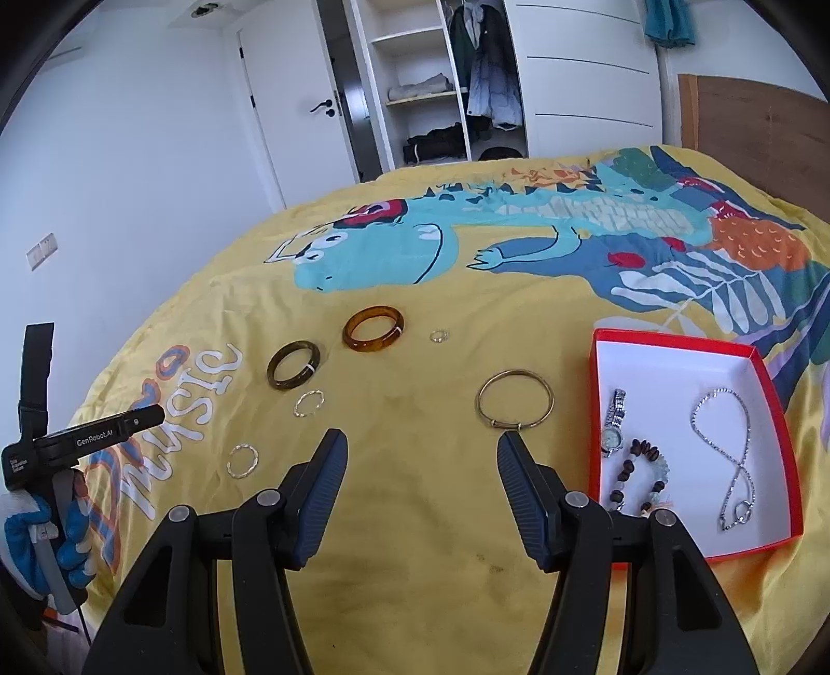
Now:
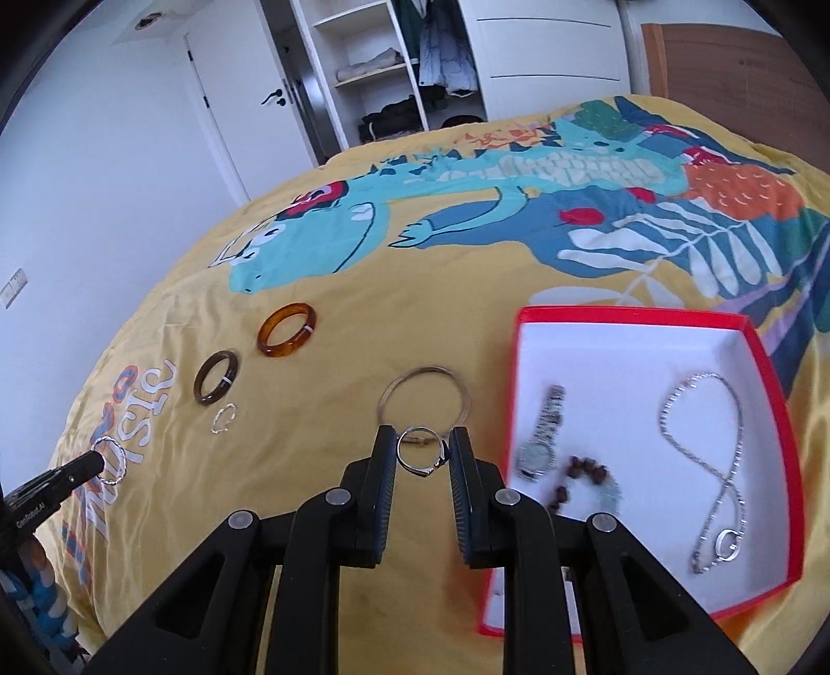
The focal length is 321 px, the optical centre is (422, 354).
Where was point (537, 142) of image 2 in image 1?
[581, 185]
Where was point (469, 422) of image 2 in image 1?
[554, 414]
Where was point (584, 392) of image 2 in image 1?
[638, 396]
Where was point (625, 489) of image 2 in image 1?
[670, 465]
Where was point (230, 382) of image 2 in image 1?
[313, 370]
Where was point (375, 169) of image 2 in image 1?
[432, 193]
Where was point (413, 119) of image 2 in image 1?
[457, 146]
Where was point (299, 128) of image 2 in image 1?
[344, 141]
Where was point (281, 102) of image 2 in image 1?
[330, 112]
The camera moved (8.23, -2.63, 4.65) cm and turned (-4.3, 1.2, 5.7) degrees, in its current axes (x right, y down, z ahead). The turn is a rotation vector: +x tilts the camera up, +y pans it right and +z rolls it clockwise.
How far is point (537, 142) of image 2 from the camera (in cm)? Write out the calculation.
In image 1: (581, 185)
Lens distortion: too large to triangulate
Depth by eye ≈ 61.4 cm
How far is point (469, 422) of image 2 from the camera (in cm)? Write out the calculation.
In image 1: (554, 414)
Lens distortion: too large to triangulate
Depth by eye ≈ 21.6 cm
